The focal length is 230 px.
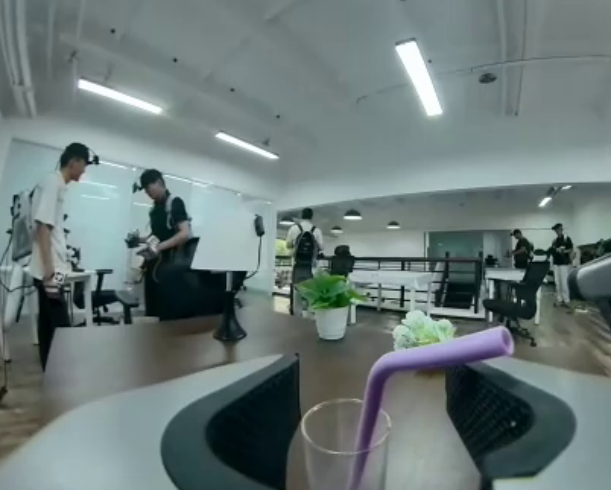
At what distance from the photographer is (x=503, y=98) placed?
2.101 meters

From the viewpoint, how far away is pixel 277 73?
311.5 cm

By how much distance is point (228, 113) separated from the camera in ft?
13.274

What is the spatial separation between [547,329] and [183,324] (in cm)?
372.3

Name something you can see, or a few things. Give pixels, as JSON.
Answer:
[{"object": "straw", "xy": [373, 393]}]

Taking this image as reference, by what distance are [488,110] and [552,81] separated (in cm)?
112.0

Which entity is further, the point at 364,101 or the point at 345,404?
the point at 364,101

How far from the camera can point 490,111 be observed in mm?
2590

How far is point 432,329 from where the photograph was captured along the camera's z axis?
489 millimetres

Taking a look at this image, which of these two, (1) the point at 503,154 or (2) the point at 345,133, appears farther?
(2) the point at 345,133

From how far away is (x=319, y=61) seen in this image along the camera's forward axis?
275.5cm

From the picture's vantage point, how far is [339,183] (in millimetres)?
4402

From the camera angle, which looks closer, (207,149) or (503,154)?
(503,154)

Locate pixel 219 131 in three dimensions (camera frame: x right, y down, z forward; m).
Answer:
(-1.398, -1.723, 3.446)

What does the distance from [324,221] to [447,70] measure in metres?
4.063

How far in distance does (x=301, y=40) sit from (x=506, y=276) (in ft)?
14.092

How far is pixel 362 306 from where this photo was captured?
4036 mm

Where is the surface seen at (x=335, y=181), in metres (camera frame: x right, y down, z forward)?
(0.556, -1.261, 4.479)
